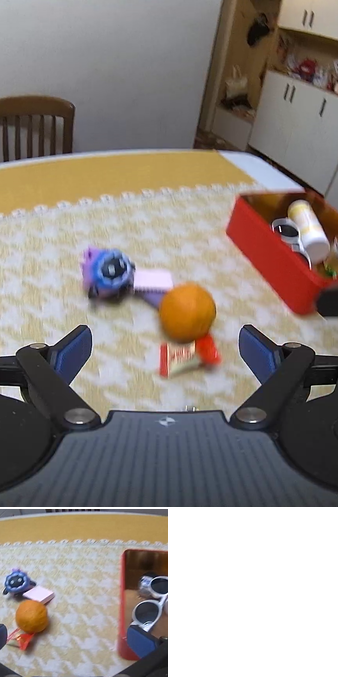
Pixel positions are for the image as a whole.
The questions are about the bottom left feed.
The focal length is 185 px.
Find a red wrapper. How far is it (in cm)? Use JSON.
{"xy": [20, 638], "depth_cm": 26.2}
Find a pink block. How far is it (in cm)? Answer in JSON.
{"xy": [39, 594], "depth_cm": 32.9}
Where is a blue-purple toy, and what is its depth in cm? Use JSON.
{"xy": [15, 583], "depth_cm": 32.8}
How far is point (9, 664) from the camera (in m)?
0.26
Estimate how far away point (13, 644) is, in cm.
27.8
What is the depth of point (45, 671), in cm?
24.2
